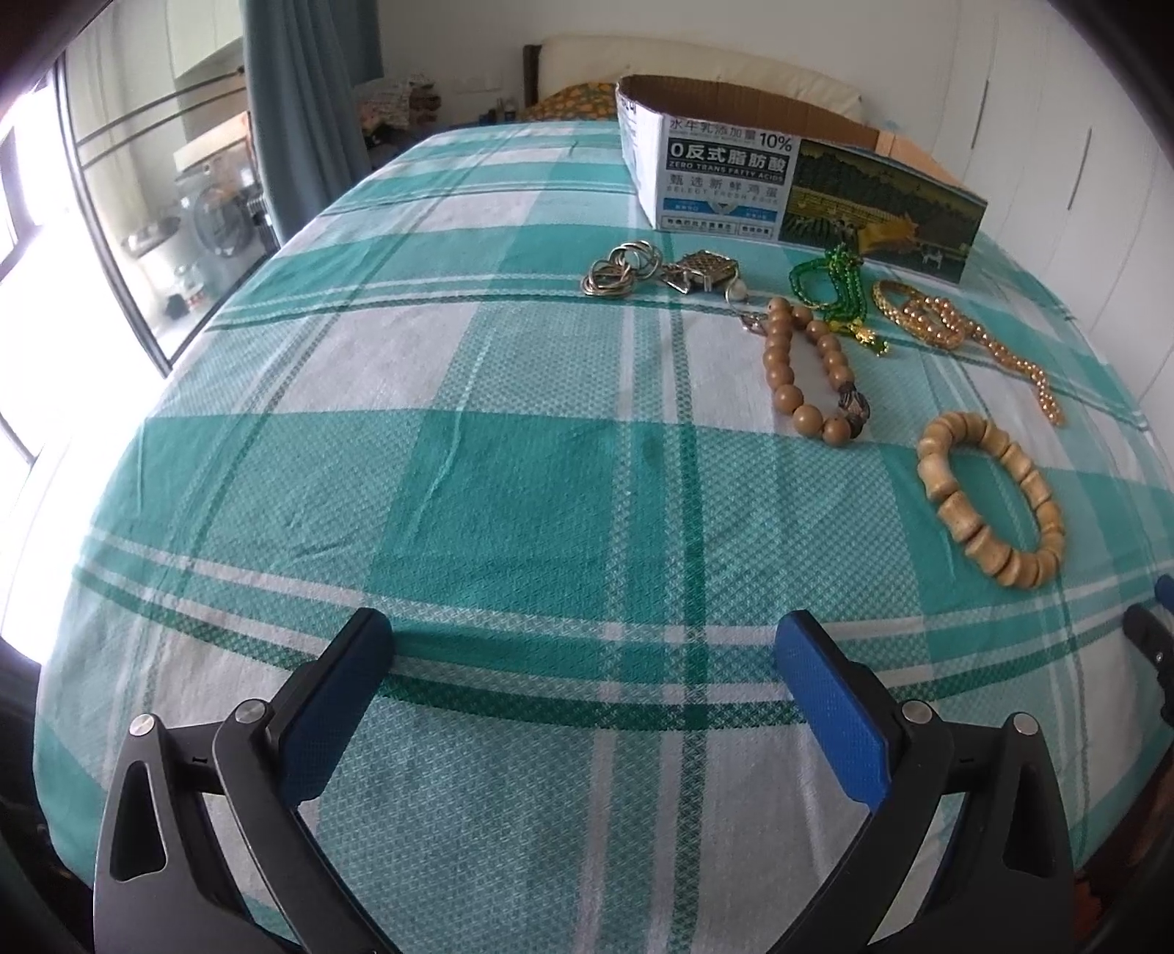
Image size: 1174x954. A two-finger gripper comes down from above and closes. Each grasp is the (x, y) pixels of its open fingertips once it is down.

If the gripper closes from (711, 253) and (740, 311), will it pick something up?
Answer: No

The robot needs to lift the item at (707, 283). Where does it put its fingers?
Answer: [[666, 251], [694, 310]]

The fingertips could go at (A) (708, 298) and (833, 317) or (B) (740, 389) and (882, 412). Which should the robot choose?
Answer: B

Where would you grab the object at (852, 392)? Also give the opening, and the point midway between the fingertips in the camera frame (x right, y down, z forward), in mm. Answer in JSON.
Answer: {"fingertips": [[705, 345], [889, 387]], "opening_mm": 89, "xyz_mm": [95, -51, 172]}

